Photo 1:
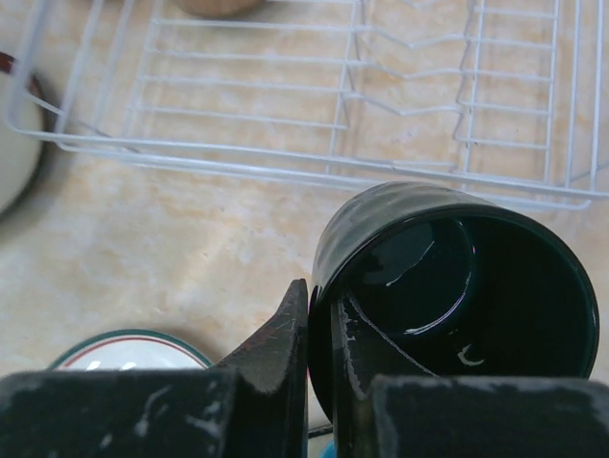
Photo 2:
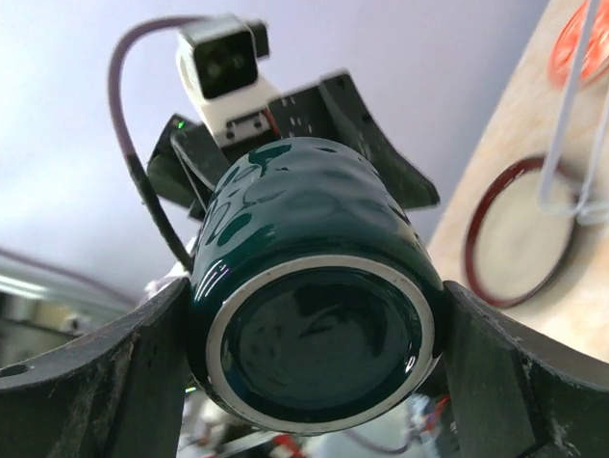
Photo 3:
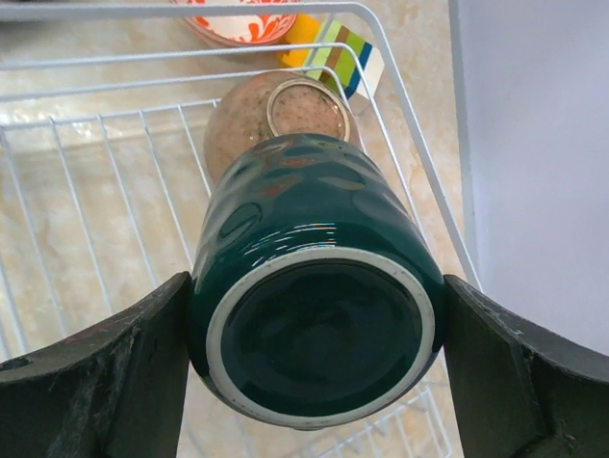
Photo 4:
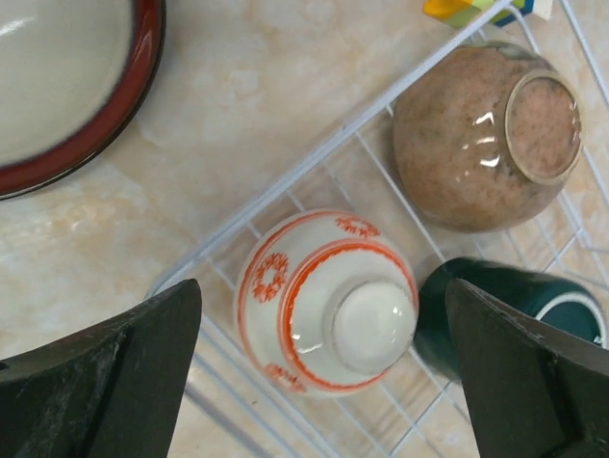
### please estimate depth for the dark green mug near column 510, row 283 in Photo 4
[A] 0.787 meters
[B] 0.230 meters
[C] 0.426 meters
B

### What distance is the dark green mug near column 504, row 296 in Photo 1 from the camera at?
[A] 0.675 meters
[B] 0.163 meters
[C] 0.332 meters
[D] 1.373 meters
B

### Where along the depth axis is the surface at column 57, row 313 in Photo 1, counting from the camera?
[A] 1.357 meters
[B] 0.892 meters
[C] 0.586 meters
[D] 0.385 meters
D

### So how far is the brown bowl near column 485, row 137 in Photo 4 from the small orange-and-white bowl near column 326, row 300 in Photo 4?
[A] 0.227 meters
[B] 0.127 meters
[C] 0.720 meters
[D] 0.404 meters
B

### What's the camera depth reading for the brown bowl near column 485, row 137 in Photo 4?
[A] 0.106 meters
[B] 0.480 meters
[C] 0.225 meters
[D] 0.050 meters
C

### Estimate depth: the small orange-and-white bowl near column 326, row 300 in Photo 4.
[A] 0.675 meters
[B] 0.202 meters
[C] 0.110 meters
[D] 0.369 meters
B

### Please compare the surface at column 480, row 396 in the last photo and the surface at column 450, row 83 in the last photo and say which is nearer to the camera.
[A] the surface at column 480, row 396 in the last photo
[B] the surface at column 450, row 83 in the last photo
A

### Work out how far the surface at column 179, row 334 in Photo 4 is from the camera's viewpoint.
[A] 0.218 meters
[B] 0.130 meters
B

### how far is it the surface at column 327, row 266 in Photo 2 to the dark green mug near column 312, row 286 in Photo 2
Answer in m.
0.007 meters

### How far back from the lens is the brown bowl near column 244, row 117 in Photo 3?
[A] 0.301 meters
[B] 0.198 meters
A

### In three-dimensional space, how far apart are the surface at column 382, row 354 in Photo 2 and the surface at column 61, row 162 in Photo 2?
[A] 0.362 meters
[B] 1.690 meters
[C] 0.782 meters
C

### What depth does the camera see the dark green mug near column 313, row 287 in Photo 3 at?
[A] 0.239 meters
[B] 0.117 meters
B

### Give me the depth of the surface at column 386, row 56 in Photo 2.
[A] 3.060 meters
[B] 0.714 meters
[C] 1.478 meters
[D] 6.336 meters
B

